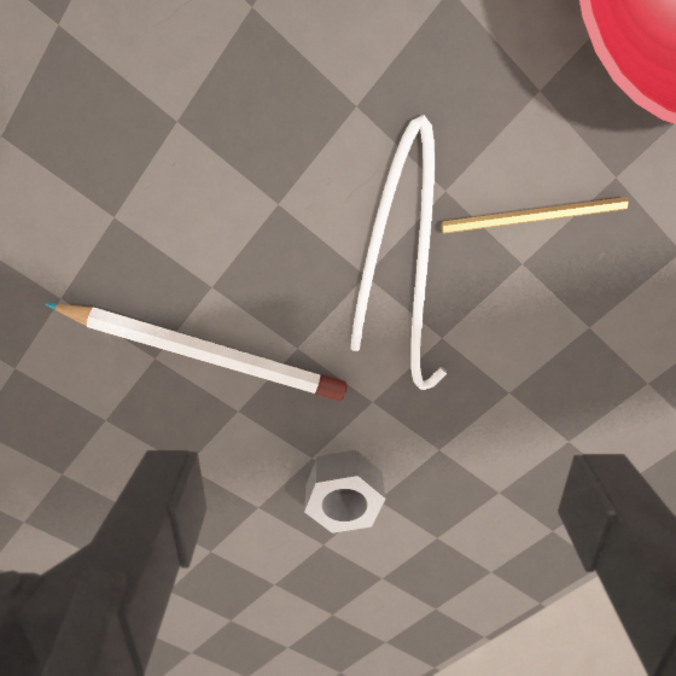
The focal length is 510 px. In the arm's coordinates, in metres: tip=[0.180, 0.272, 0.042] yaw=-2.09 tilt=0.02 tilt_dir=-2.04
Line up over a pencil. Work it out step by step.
Pencil: pixel (204, 350)
Going straight down, the gripper lands at: (358, 274)
Offset right in the picture ≈ -0.072 m
Offset up in the picture ≈ -0.034 m
Picture right, in the arm's axes = (cos(yaw), sin(yaw)) = (cos(-2.09), sin(-2.09)) = (-0.496, -0.868)
Picture up, in the arm's axes = (-sin(yaw), cos(yaw)) = (0.868, -0.496)
Move = offset right × picture right + offset up × picture up = -0.072 × (-0.496, -0.868) + (-0.034) × (0.868, -0.496) = (0.006, 0.079) m
Target = tip + move = (0.180, 0.272) + (0.006, 0.079) = (0.186, 0.351) m
Length of the move = √(0.006² + 0.079²) = 0.079 m
Lined up before moving (within 0.02 m)? 0.079 ≥ 0.02, so no
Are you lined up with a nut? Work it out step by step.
Nut: pixel (344, 505)
Going straight down, the gripper lands at: (358, 274)
Offset right in the picture ≈ -0.005 m
Offset up in the picture ≈ -0.136 m
Picture right, in the arm's axes = (cos(yaw), sin(yaw)) = (cos(-2.09), sin(-2.09)) = (-0.496, -0.868)
Picture up, in the arm's axes = (-sin(yaw), cos(yaw)) = (0.868, -0.496)
Move = offset right × picture right + offset up × picture up = -0.005 × (-0.496, -0.868) + (-0.136) × (0.868, -0.496) = (-0.116, 0.072) m
Target = tip + move = (0.180, 0.272) + (-0.116, 0.072) = (0.064, 0.344) m
Length of the move = √((-0.116)² + 0.072²) = 0.137 m
Lined up (within 0.02 m)? 0.137 ≥ 0.02, so no
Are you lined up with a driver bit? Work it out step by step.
Driver bit: pixel (535, 215)
Going straight down, the gripper lands at: (358, 274)
Offset right in the picture ≈ 0.074 m
Offset up in the picture ≈ 0.028 m
Picture right, in the arm's axes = (cos(yaw), sin(yaw)) = (cos(-2.09), sin(-2.09)) = (-0.496, -0.868)
Picture up, in the arm's axes = (-sin(yaw), cos(yaw)) = (0.868, -0.496)
Move = offset right × picture right + offset up × picture up = 0.074 × (-0.496, -0.868) + 0.028 × (0.868, -0.496) = (-0.012, -0.078) m
Target = tip + move = (0.180, 0.272) + (-0.012, -0.078) = (0.168, 0.194) m
Length of the move = √((-0.012)² + (-0.078)²) = 0.079 m
Lined up (within 0.02 m)? 0.079 ≥ 0.02, so no
